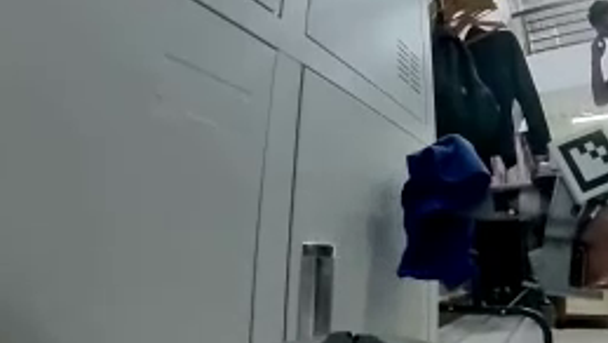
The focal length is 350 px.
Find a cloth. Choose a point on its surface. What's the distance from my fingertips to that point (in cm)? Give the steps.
Where the fingertips would meet: pixel (376, 332), depth ≈ 11.0 cm
Cloth: pixel (447, 186), depth ≈ 32.9 cm
Forward = object depth - fingertip depth = 32.9 - 11.0 = 21.9 cm
Right of the fingertips ≈ 8.2 cm
Down from the fingertips ≈ -3.7 cm
Straight-line distance = √(forward² + right² + down²) = √(21.9² + 8.2² + (-3.7)²) = 23.7 cm
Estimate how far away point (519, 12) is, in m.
4.721
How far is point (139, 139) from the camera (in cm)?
17.7
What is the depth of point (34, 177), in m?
0.131
